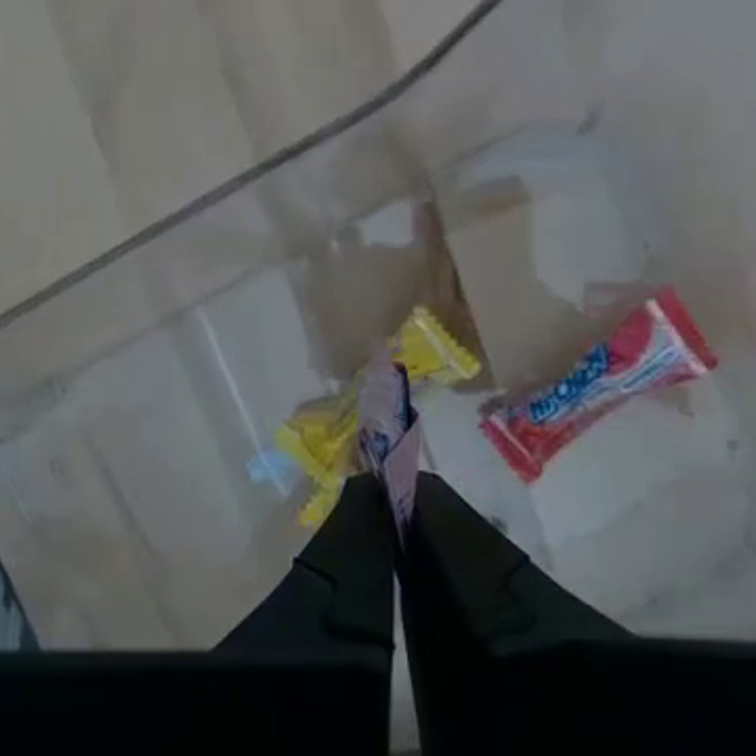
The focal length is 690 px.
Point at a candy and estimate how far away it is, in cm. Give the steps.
Position in the image: (654, 355)
Opposite edges: (497, 449), (694, 325)
Apparent size = sqrt((694 - 497)**2 + (449 - 325)**2) = 233 px
Physical size ~ 6.1 cm
Depth = focal length * physical size / apparent size = 690 * 6.1 / 233 = 18.1 cm
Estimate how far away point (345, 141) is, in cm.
20.1
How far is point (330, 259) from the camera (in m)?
0.21
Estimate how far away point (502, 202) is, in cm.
19.4
